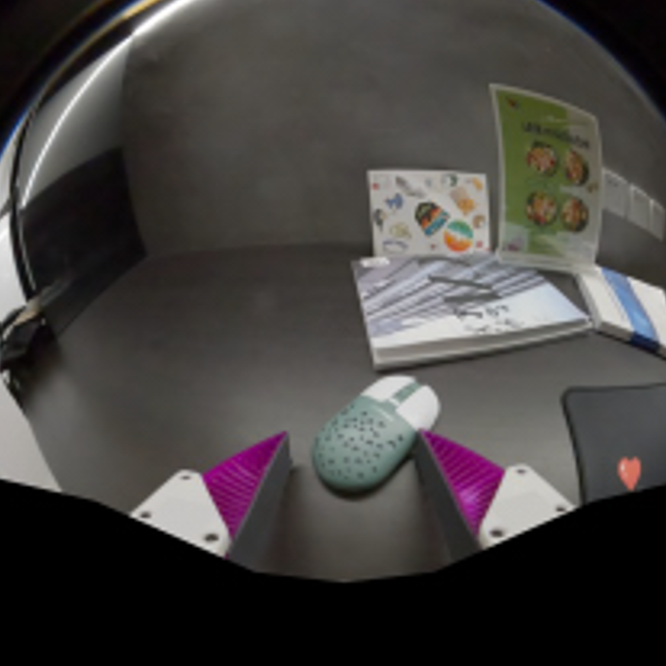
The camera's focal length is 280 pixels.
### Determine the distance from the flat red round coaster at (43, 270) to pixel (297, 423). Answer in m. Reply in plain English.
I can't find the flat red round coaster in this picture.

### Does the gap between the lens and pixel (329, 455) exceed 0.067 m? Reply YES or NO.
YES

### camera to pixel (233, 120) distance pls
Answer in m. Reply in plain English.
The z-distance from the camera to pixel (233, 120) is 0.429 m.

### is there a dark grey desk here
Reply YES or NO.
YES

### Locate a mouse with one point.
(365, 442)

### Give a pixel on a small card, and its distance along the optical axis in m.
(429, 210), 0.421 m

